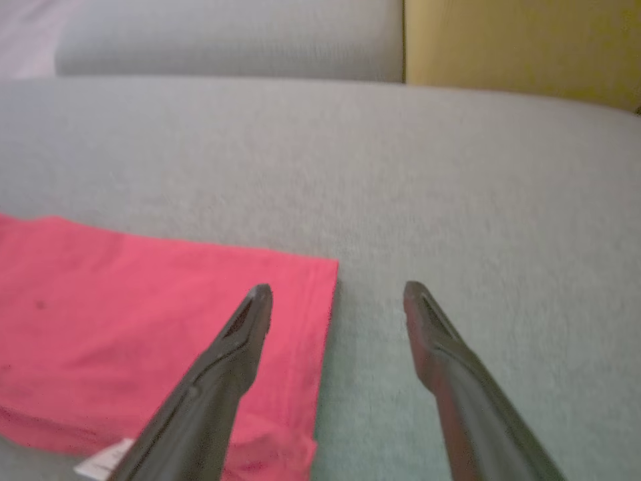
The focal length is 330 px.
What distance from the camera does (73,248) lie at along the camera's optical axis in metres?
0.212

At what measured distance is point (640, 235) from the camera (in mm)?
222

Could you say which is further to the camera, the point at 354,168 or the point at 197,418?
the point at 354,168

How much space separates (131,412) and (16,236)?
0.493 ft

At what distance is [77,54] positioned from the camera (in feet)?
1.720

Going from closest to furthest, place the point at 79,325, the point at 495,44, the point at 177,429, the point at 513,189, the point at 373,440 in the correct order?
the point at 177,429 < the point at 373,440 < the point at 79,325 < the point at 513,189 < the point at 495,44

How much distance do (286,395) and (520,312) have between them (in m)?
0.146

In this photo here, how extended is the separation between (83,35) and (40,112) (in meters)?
0.278

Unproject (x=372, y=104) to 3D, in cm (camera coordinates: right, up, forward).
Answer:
(5.1, 13.0, 32.4)

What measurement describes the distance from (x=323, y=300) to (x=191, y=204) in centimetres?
12.8

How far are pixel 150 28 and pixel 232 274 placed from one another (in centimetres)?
49.8

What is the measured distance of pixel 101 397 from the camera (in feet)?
0.499

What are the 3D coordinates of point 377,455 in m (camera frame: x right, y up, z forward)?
(0.029, -0.107, 0.155)

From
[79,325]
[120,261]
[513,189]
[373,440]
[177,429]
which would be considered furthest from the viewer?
[513,189]

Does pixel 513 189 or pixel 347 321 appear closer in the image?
pixel 347 321

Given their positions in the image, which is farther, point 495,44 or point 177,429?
point 495,44

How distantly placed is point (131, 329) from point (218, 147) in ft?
0.548

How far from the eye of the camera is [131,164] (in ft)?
0.910

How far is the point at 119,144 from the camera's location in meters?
0.296

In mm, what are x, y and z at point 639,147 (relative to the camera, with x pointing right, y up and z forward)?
(293, 86, 287)

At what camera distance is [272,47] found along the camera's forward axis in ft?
1.576

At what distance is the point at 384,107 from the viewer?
32.1 centimetres

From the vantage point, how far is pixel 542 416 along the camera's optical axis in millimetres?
159
